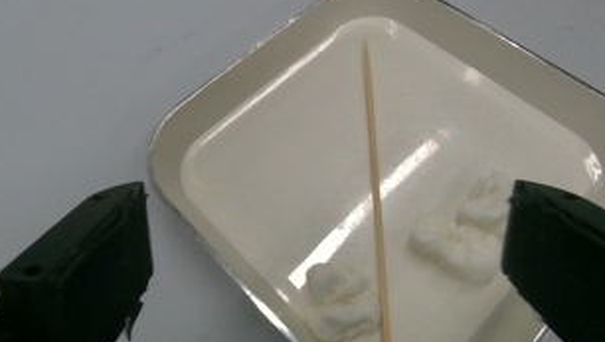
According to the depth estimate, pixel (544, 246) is 82 millimetres from the camera.
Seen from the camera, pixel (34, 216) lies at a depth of 172 millimetres.
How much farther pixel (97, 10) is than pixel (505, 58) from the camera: 38 millimetres.
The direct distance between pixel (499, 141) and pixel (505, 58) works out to 37 millimetres.
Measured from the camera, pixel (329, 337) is 140 millimetres away.
